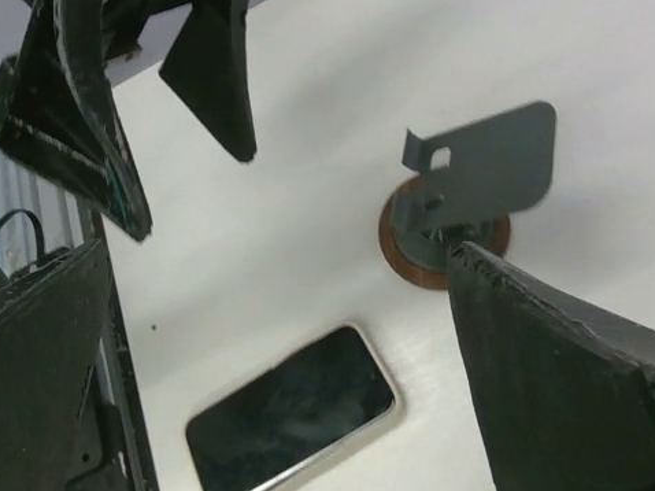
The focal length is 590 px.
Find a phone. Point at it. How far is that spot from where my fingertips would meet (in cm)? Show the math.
Where the fingertips would meet: pixel (276, 254), depth: about 15.0 cm
Phone: pixel (317, 398), depth: about 39.9 cm
Ahead = object depth - fingertip depth = 39.9 - 15.0 = 24.9 cm
Right of the fingertips: about 2.4 cm
Down from the fingertips: about 12.6 cm
Distance = sqrt(ahead^2 + right^2 + down^2) = sqrt(24.9^2 + 2.4^2 + 12.6^2) = 28.0 cm
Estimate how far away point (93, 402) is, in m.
0.465
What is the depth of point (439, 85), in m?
0.488
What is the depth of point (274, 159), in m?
0.514
